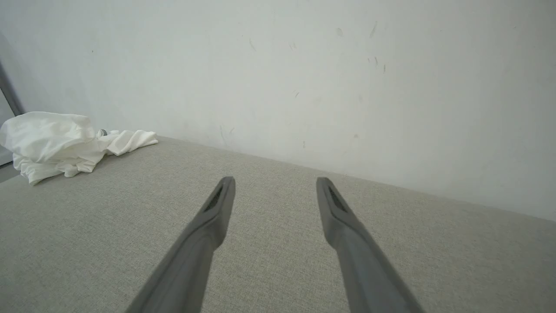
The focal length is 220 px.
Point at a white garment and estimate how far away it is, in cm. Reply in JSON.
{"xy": [57, 146], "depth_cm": 36.7}
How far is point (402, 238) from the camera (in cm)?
27.7
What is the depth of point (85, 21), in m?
0.681
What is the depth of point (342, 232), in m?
0.074
